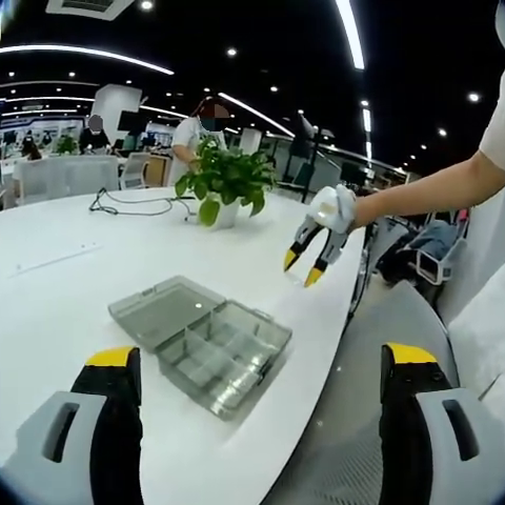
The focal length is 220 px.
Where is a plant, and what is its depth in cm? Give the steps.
Pixel: (234, 176)
Edge pixels: (203, 223), (244, 154)
Size in pixels = √((244 - 203)² + (223 - 154)²) = 80 px
Physical size ≈ 27.3 cm
Distance from the camera = focal length × physical size / size in pixels = 220 × 27.3 / 80 = 75.1 cm
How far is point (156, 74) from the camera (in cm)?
338.8
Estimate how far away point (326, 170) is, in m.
5.09
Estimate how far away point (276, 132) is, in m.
5.32
